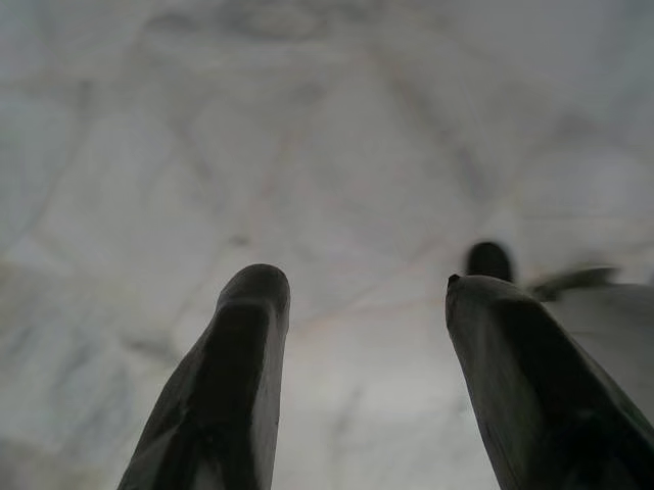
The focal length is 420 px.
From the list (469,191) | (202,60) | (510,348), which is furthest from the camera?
(202,60)

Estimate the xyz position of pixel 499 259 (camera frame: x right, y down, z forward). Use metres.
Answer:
(0.248, 0.024, 0.613)

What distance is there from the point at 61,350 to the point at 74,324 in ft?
0.203

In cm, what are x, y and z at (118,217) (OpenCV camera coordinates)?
(-41.1, -4.9, 79.7)

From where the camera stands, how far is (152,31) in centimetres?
78.4

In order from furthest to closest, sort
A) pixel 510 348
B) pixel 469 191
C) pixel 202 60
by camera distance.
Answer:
pixel 202 60 → pixel 469 191 → pixel 510 348

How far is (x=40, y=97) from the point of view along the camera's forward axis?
82.2 cm

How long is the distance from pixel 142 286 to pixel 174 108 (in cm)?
34.2

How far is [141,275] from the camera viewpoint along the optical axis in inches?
31.14

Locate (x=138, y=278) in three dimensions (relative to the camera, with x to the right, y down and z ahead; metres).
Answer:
(-0.369, 0.067, 0.793)

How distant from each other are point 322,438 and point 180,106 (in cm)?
64.5

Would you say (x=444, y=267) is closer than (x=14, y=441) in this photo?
Yes

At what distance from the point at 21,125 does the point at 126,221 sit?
0.301 metres

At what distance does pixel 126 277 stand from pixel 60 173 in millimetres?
249

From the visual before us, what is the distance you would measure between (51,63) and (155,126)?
0.851 feet

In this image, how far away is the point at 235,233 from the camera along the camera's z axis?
735 mm

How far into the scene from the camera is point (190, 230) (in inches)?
30.15

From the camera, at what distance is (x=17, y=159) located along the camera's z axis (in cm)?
83.1

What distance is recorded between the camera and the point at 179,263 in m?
0.773

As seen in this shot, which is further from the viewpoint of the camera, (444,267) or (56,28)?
(56,28)

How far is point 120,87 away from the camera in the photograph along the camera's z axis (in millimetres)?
796

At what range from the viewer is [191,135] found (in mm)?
771

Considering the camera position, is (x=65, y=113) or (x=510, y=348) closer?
(x=510, y=348)
